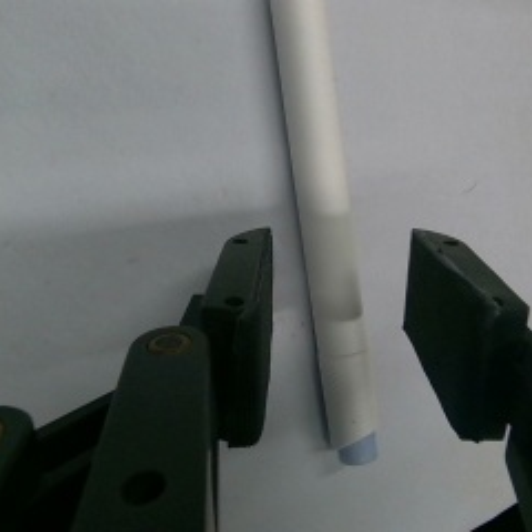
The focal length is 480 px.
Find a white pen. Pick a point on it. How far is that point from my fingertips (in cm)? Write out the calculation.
Where the fingertips would meet: at (351, 294), depth ~ 11.2 cm
White pen: at (326, 222), depth ~ 11.8 cm
Ahead = object depth - fingertip depth = 11.8 - 11.2 = 0.6 cm
Right of the fingertips ~ -0.6 cm
Down from the fingertips ~ -1.7 cm
Total distance = sqrt(ahead**2 + right**2 + down**2) = sqrt(0.6**2 + (-0.6)**2 + (-1.7)**2) = 1.9 cm
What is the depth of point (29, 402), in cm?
9.2
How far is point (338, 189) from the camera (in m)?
0.118
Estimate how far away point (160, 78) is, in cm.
10.4
